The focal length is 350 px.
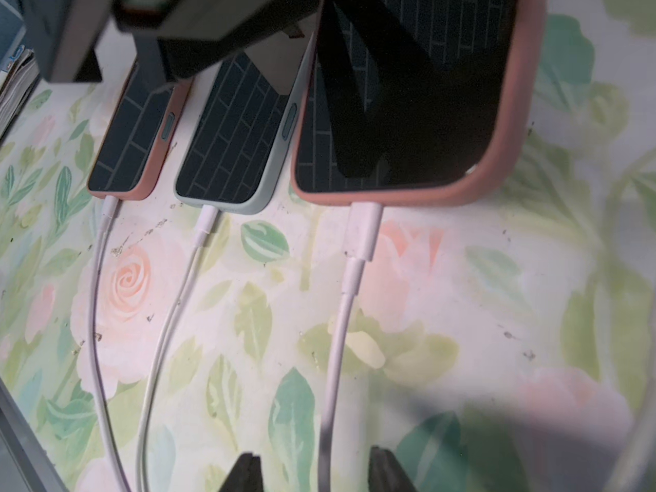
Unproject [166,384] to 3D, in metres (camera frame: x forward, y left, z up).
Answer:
(0.178, 0.088, -0.070)

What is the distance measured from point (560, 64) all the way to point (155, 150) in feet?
0.764

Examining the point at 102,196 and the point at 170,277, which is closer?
the point at 170,277

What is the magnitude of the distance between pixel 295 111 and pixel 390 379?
0.143 m

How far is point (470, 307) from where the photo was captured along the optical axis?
0.133 metres

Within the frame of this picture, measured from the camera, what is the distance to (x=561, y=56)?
0.502 ft

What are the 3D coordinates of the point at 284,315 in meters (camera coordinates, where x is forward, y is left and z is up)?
(0.163, 0.021, -0.031)

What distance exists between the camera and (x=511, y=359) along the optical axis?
12.2 cm

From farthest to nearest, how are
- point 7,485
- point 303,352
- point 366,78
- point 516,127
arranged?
1. point 7,485
2. point 303,352
3. point 366,78
4. point 516,127

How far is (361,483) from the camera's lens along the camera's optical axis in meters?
0.126

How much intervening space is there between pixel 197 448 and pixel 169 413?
2.6cm

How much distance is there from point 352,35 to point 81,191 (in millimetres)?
278

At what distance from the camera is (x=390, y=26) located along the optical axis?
10.7 cm

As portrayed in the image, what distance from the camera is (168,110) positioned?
0.807ft

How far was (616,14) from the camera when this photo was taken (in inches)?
5.92

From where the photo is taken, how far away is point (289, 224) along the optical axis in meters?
0.181

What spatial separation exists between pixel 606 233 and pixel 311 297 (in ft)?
0.366

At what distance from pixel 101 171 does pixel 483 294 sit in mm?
270

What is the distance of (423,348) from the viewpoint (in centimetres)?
13.4

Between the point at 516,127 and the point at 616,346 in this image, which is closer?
the point at 516,127

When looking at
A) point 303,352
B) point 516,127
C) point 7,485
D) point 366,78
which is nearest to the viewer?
point 516,127

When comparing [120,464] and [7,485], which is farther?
[7,485]

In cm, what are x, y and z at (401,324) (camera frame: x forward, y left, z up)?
(14.0, -2.9, -3.0)
